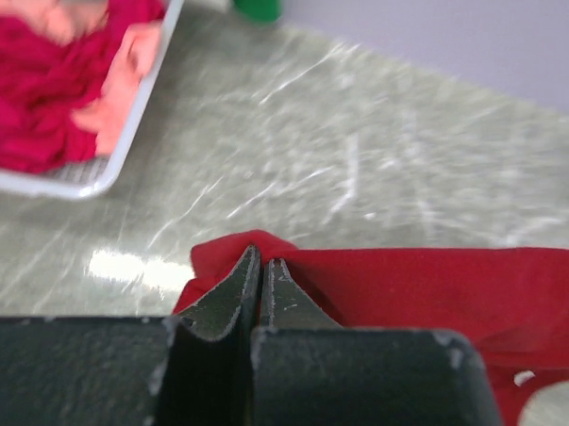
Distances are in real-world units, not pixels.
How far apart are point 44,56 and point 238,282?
433 mm

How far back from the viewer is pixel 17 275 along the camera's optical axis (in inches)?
15.69

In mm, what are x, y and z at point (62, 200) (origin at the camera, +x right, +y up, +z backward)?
(-263, 15, -432)

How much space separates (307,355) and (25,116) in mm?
476

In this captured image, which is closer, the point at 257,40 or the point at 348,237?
the point at 348,237

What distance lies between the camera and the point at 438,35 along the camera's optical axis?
1.852 feet

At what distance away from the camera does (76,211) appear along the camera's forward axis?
0.43m

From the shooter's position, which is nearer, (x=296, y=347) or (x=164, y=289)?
(x=296, y=347)

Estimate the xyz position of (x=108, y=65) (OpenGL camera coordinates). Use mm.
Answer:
(-208, 174, -430)

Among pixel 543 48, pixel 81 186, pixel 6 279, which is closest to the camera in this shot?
pixel 81 186

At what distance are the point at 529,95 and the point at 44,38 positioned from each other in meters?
0.74

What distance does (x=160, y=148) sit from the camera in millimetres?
478

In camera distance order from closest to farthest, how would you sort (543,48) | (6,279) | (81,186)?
(81,186), (6,279), (543,48)

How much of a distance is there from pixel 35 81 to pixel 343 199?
0.40 metres

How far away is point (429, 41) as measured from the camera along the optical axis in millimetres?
578

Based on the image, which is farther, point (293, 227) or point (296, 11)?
point (296, 11)

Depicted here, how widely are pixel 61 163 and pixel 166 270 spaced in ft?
0.57

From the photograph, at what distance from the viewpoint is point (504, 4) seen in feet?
1.65

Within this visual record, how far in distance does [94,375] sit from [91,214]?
45.7 cm

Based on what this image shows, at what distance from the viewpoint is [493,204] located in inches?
22.45

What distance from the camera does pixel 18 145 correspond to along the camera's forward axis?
1.270 feet

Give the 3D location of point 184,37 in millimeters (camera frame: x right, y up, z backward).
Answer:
(-147, 258, -536)

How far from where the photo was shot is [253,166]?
499 mm
